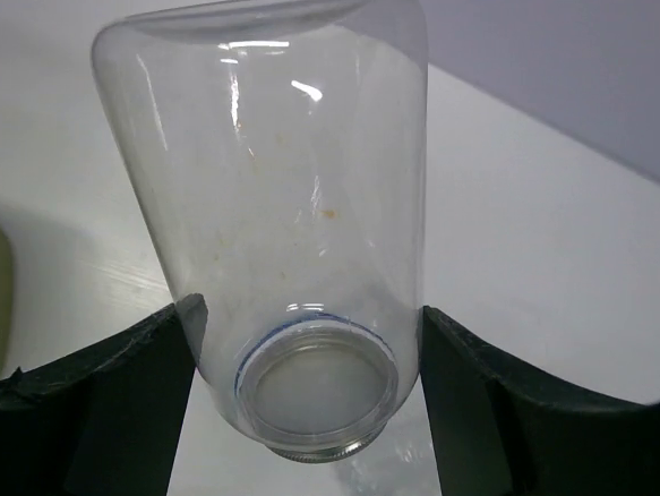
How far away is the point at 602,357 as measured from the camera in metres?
0.650

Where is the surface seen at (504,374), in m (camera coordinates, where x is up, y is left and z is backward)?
(-0.025, -0.034, -0.086)

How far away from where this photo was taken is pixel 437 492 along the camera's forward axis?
541 mm

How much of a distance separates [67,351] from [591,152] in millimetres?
758

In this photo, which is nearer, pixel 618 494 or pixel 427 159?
pixel 618 494

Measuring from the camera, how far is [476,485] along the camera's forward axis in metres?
0.088

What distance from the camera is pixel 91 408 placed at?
0.078m

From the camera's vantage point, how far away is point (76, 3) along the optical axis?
485mm

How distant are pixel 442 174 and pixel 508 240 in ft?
0.442

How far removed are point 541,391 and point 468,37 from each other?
607mm

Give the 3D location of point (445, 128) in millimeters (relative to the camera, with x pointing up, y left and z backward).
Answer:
(162, -157, -609)

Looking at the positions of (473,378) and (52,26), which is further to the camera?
(52,26)

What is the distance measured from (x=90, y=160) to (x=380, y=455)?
0.468 metres

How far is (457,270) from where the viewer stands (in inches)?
23.28

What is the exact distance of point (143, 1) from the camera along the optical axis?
507mm

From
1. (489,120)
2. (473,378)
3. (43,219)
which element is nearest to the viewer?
(473,378)

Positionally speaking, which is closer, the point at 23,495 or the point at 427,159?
the point at 23,495

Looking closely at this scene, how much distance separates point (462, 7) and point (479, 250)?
30.3 centimetres

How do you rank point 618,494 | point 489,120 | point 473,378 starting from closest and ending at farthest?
point 618,494 < point 473,378 < point 489,120

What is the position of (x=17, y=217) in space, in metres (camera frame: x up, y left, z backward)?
(0.030, 0.313, -0.441)

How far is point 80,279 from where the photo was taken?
0.451m

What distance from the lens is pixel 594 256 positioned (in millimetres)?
668

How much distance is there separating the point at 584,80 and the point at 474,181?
7.75 inches
